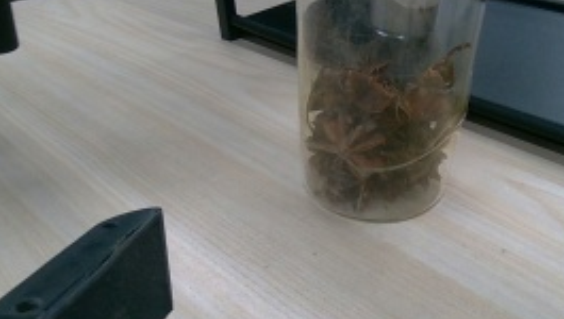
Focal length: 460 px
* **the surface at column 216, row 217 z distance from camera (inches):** 7.6
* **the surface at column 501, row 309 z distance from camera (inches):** 5.7
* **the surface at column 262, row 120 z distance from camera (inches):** 10.0
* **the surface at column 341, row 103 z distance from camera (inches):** 6.5
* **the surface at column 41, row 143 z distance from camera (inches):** 9.7
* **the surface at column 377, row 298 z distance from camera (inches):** 6.0
